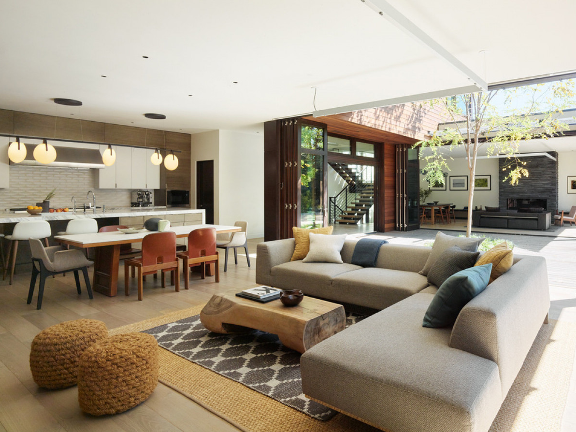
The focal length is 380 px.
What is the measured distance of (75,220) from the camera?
213 inches

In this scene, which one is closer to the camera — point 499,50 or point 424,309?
point 424,309

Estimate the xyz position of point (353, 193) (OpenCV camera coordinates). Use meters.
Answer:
(2.66, -0.91, 15.35)

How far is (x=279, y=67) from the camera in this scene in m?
4.77

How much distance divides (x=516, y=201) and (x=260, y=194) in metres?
11.4

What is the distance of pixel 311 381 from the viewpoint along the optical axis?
6.61ft

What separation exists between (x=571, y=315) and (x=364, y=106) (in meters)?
3.46

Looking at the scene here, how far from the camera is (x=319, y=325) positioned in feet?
9.23

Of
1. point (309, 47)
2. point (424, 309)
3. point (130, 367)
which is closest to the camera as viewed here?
point (130, 367)

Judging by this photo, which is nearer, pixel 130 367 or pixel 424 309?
pixel 130 367

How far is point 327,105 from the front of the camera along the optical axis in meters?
6.84

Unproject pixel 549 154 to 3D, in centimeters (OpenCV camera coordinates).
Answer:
(920, -215, 1343)

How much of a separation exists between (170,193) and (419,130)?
275 inches

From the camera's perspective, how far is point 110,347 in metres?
2.25

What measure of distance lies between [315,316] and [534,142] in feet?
37.9

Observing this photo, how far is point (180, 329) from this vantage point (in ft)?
11.5

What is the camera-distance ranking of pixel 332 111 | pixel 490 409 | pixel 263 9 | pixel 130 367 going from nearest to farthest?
pixel 490 409 → pixel 130 367 → pixel 263 9 → pixel 332 111

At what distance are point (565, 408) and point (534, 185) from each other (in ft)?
50.6

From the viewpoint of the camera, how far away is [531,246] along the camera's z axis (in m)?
8.39

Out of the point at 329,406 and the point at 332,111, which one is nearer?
the point at 329,406

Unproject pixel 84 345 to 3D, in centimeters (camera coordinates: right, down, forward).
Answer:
(-134, 85, 251)

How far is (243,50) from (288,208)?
13.8 ft

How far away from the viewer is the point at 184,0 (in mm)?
3115
